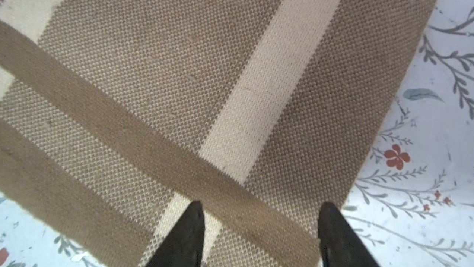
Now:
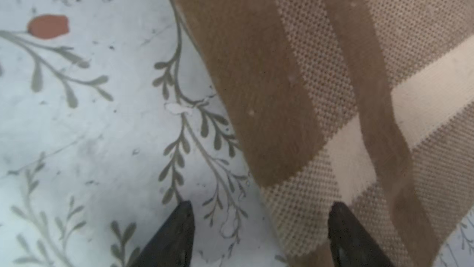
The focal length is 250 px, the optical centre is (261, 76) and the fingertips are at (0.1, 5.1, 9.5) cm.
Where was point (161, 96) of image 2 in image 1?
[66, 256]
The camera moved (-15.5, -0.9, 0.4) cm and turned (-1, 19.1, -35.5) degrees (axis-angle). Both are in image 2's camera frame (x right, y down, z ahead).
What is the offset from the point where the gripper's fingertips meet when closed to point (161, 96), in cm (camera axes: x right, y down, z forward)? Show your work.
Match in image 1: (66, 256)
Lens distortion: small
With the camera's turn undone = (66, 256) rotated by (1, -19.1, 35.5) degrees = (-247, 88)
Shift in x = -247 - 161 = -408 px
Pixels from centre = -247 - 261 = -508 px
Depth = (focal length × move right - pixels from centre × move ahead) / shift = (250 × (-15.5) - (-508) × 0.4) / (-408) = (-3875 - (-203.2)) / (-408) = -3671.8 / (-408) = 9.0 cm
Right of the camera = (x - centre x) × depth / focal length = (161 - 261) × 9.0 / 250 = -3.6 cm
Down from the camera = (y - centre y) × depth / focal length = (96 - 76) × 9.0 / 250 = 0.7 cm
Offset = (right, down, depth) - fingertips = (-3.6, 0.7, 9.0) - (0.1, 5.1, 9.5) = (-3.7, -4.4, -0.5) cm
Would the fingertips close on that exact spot? no
